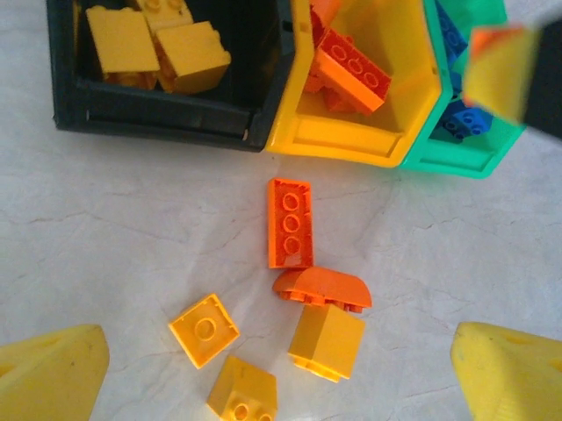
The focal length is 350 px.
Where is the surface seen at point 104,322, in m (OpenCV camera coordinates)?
(-0.097, 0.063, 0.193)

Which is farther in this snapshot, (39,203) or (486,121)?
(486,121)

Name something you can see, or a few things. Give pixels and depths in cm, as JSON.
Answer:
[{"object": "orange flat brick", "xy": [290, 222], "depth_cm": 25.1}, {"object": "black bin", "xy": [159, 118], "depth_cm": 19.7}]

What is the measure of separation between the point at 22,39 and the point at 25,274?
140mm

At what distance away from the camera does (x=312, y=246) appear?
0.249 m

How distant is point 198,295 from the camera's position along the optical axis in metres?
0.220

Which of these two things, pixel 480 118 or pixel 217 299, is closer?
pixel 217 299

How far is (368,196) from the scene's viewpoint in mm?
303

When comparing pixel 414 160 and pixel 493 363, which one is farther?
pixel 414 160

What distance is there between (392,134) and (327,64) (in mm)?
72

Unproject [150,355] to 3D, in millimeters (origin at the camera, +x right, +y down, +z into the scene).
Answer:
(-73, 84, 200)

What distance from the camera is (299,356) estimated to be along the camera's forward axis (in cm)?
22.3

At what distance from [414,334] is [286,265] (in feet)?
0.464

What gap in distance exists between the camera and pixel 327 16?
0.248 m

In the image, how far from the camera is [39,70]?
20.5cm

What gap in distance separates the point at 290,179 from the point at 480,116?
0.605 ft

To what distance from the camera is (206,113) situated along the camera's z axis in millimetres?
205

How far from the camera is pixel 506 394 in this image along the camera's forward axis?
7.3 cm
